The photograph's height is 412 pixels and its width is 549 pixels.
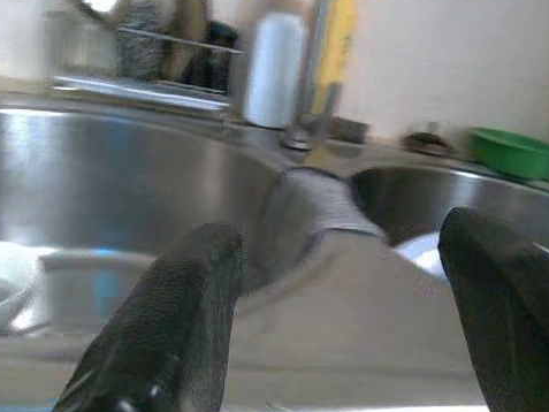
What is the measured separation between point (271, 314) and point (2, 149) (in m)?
0.39

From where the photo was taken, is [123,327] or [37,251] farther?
[37,251]

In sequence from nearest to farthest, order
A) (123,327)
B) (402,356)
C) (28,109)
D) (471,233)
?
1. (123,327)
2. (471,233)
3. (402,356)
4. (28,109)

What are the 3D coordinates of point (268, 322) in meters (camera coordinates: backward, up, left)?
(-0.202, -0.050, 0.002)

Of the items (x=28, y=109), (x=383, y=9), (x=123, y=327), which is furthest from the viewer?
(x=383, y=9)

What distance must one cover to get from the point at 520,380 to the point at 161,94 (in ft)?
1.69

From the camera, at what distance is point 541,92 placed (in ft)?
2.33

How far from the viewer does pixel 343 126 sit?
613mm

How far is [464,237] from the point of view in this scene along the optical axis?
89 millimetres

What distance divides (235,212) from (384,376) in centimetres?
33.3

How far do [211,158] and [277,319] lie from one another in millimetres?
328

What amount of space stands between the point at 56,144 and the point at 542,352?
516 mm

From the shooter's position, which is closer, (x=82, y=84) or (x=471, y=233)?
(x=471, y=233)

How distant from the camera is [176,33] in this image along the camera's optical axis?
1.694ft

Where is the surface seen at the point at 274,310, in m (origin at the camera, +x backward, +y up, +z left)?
(-0.214, -0.048, 0.000)

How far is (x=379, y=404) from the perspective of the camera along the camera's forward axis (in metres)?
0.16

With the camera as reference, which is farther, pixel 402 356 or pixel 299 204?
pixel 299 204

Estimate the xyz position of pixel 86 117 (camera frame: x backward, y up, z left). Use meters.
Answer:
(-0.504, 0.094, 0.198)

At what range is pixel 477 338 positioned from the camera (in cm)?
8.2

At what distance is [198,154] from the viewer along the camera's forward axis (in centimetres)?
51.5

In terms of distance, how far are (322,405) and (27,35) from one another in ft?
1.85

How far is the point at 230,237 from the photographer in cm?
9.8

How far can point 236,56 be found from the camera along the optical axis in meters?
0.54
